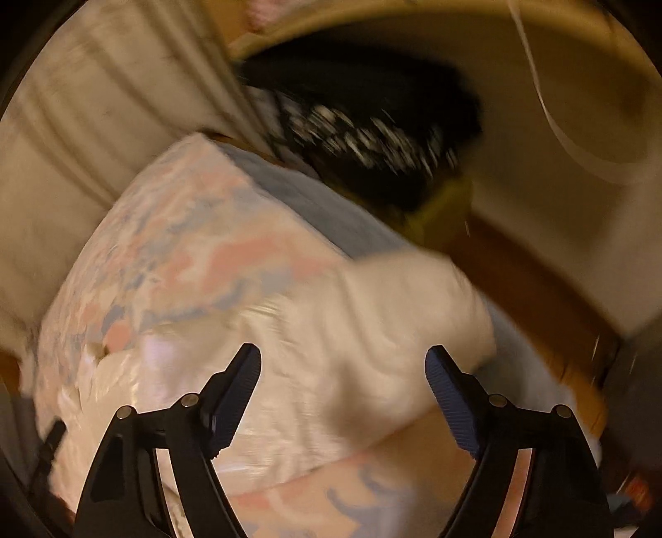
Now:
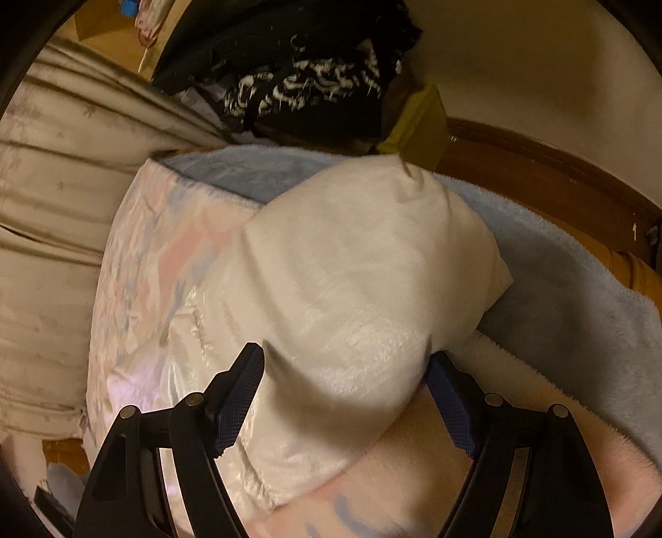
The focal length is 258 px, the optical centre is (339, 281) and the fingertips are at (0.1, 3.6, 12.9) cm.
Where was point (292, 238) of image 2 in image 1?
[381, 295]
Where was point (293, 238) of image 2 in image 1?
[382, 295]
